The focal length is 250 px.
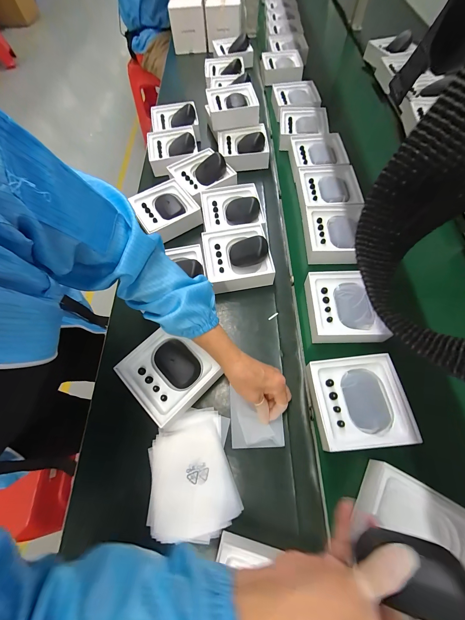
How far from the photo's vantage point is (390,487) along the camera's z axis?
34.7 cm

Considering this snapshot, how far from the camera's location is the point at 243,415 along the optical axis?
1.331ft

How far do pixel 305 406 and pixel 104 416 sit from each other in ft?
1.346

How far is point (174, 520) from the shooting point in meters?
0.361

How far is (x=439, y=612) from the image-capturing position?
0.639 feet

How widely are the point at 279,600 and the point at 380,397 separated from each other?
0.298 meters

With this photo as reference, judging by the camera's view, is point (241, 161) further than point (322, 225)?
Yes

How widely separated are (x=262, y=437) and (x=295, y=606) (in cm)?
18.8

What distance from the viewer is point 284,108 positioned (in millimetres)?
795

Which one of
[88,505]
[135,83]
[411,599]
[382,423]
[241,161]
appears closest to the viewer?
[411,599]

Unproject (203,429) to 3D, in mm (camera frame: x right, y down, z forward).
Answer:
(-47, 197, 411)

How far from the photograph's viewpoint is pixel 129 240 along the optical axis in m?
0.294

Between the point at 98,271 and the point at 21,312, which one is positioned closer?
the point at 21,312

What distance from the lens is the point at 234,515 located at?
14.32 inches

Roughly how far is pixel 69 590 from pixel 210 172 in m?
0.758

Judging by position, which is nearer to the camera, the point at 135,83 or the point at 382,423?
the point at 382,423

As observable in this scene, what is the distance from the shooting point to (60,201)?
216 millimetres

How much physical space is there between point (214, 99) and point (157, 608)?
1.018m

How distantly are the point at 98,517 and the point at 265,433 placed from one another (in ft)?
1.131

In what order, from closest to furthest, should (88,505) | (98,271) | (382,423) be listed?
(98,271) → (382,423) → (88,505)

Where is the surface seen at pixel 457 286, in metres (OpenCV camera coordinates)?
(0.556, -0.059, 0.616)

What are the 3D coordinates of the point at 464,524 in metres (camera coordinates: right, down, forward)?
(0.302, 0.279, 0.323)

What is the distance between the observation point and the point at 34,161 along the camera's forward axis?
0.192 metres
